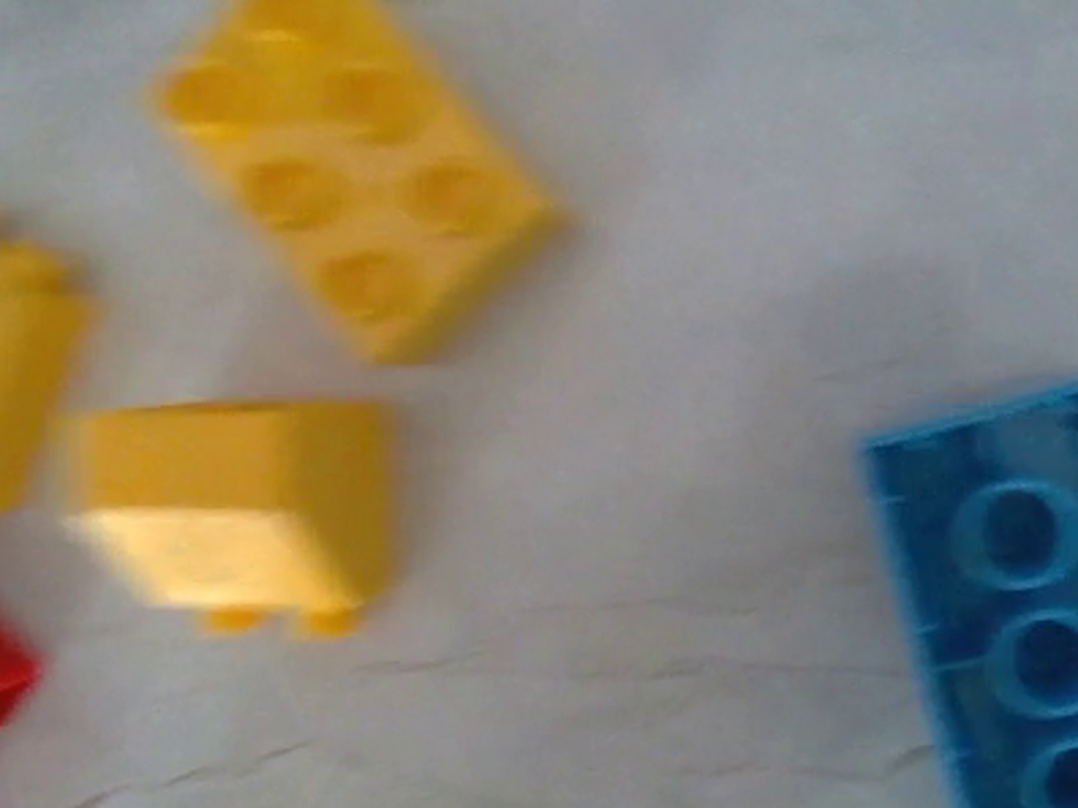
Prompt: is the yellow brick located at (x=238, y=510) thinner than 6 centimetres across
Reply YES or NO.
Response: YES

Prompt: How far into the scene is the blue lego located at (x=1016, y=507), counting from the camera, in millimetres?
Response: The camera is 128 millimetres from the blue lego located at (x=1016, y=507).

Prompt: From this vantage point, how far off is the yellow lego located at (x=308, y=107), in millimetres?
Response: Depth: 134 millimetres.

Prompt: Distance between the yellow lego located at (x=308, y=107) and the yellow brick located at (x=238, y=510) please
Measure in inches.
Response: approx 2.0 inches

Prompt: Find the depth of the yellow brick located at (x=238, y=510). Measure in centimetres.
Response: The yellow brick located at (x=238, y=510) sits about 13.2 centimetres away.

